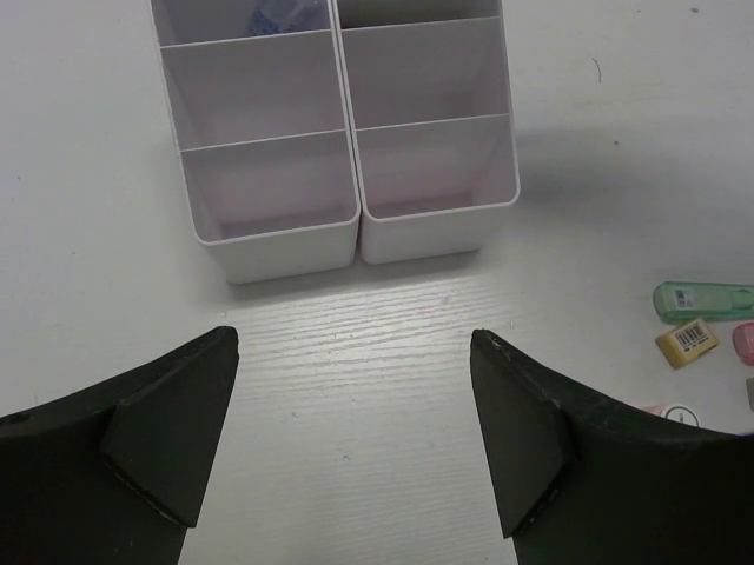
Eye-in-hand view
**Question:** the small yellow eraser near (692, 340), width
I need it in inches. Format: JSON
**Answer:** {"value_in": 0.9}

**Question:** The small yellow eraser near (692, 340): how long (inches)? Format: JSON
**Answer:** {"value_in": 1.4}

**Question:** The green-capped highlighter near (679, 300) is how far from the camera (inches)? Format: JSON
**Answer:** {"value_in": 12.6}

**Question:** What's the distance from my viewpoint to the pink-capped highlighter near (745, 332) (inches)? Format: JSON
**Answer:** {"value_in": 12.5}

